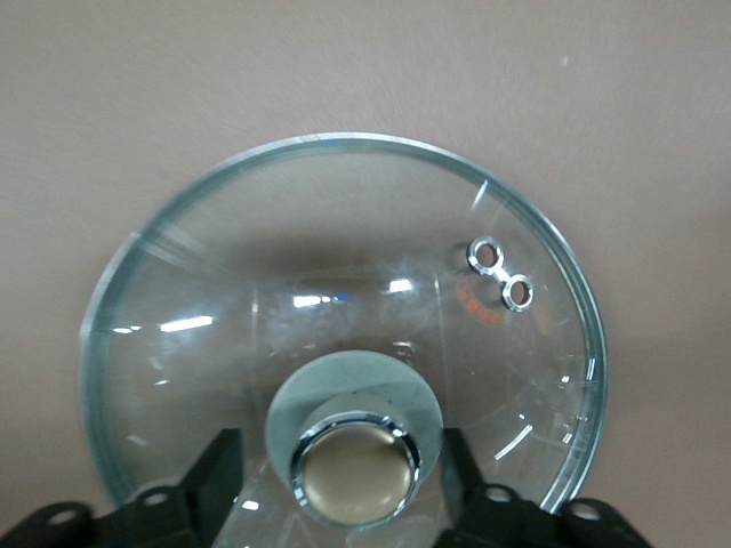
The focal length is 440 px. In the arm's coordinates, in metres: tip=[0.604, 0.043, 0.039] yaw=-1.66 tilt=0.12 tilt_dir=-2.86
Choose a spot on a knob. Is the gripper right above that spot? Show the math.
Knob: pixel (354, 466)
Where the gripper would land: (341, 446)
Offset right in the picture ~ 0.005 m
Offset up in the picture ~ 0.002 m
Picture right, in the arm's axes = (cos(yaw), sin(yaw)) = (cos(-1.66), sin(-1.66)) = (-0.089, -0.996)
Picture up, in the arm's axes = (-sin(yaw), cos(yaw)) = (0.996, -0.089)
Move = offset right * picture right + offset up * picture up = 0.005 * (-0.089, -0.996) + 0.002 * (0.996, -0.089) = (0.002, -0.005) m
New position = tip + move = (0.604, 0.043) + (0.002, -0.005) = (0.606, 0.038) m
Length of the move = sqrt(0.002**2 + (-0.005)**2) = 0.005 m
Lined up (within 0.02 m)? 0.005 < 0.02, so yes
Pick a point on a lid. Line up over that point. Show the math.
Lid: pixel (343, 240)
Where the gripper would land: (341, 446)
Offset right in the picture ~ 0.003 m
Offset up in the picture ~ 0.072 m
Picture right, in the arm's axes = (cos(yaw), sin(yaw)) = (cos(-1.66), sin(-1.66)) = (-0.089, -0.996)
Picture up, in the arm's axes = (-sin(yaw), cos(yaw)) = (0.996, -0.089)
Move = offset right * picture right + offset up * picture up = 0.003 * (-0.089, -0.996) + 0.072 * (0.996, -0.089) = (0.071, -0.009) m
New position = tip + move = (0.604, 0.043) + (0.071, -0.009) = (0.675, 0.034) m
Length of the move = sqrt(0.071**2 + (-0.009)**2) = 0.072 m
Lined up before the move (within 0.02 m)? 0.072 >= 0.02, so no
